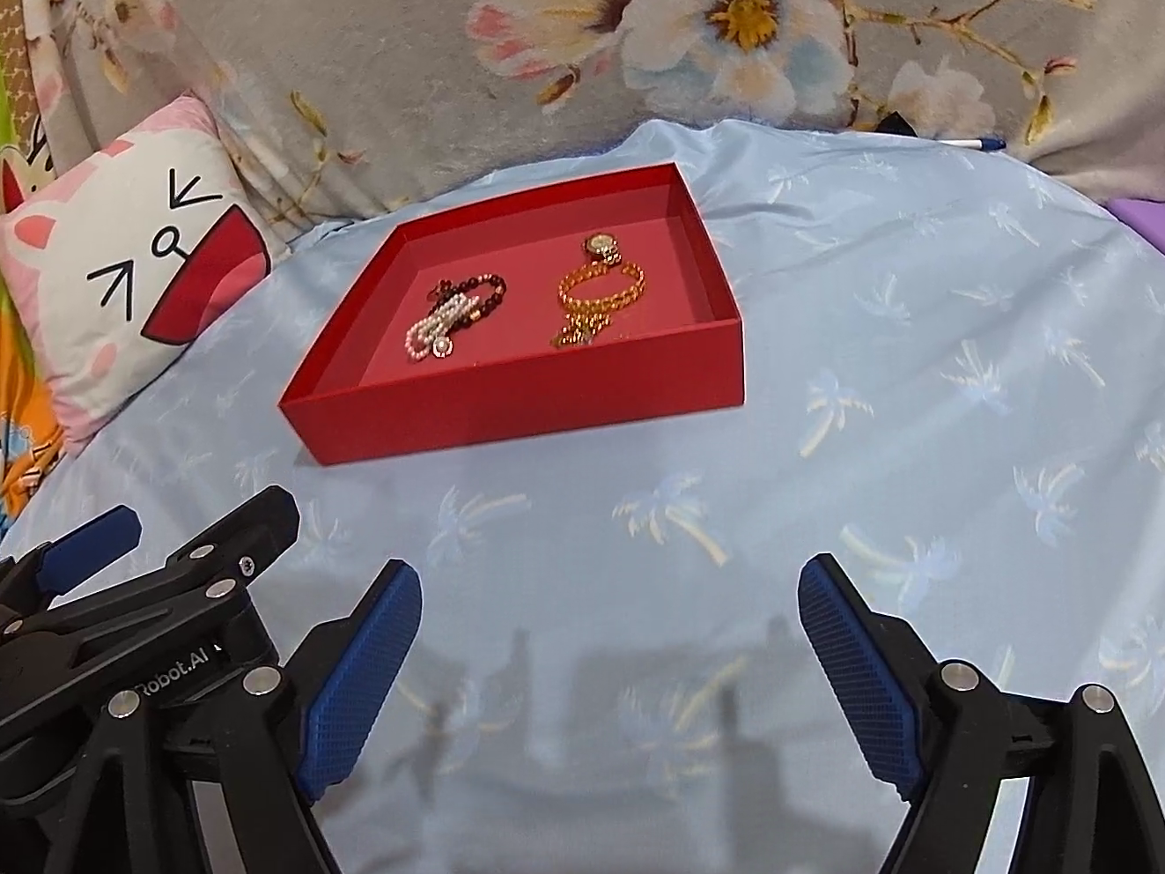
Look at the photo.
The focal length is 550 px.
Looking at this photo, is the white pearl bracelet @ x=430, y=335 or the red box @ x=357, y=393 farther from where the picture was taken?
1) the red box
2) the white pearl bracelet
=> 2)
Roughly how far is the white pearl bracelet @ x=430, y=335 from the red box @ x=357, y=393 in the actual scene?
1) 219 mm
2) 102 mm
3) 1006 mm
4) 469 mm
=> 2)
